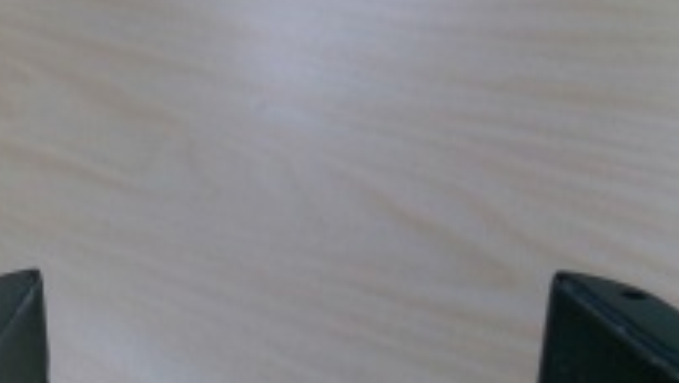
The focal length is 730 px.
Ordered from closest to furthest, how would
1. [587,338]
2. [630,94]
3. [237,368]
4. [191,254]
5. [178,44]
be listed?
[587,338], [237,368], [191,254], [630,94], [178,44]

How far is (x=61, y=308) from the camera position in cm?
20.6

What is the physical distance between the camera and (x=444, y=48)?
0.284 meters

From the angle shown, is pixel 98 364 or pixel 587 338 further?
pixel 98 364

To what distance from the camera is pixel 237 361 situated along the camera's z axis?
189 mm

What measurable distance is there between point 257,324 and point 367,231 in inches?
1.78

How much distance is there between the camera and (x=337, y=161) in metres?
0.244

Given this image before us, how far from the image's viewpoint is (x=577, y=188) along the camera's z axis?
8.94 inches

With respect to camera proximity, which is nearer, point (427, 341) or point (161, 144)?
point (427, 341)

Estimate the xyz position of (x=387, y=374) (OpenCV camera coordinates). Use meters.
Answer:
(0.012, 0.047, 0.185)

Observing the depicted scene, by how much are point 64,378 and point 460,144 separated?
0.469 feet

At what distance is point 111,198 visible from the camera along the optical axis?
0.784 feet

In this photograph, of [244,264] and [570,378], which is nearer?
[570,378]

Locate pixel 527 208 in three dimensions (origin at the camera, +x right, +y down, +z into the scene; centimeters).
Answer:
(5.4, 0.6, 22.3)

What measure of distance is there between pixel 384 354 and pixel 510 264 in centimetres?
4.5

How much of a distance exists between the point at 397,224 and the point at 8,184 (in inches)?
5.48

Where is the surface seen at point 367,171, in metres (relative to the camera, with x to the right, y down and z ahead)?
(0.008, -0.006, 0.239)

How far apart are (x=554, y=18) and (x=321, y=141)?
104 mm

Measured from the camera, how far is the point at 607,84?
0.856 ft

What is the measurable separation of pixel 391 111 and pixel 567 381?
17.3cm

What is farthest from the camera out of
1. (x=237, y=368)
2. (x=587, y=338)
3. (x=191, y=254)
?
(x=191, y=254)

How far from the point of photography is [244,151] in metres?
0.251

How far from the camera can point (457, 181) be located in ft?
0.764
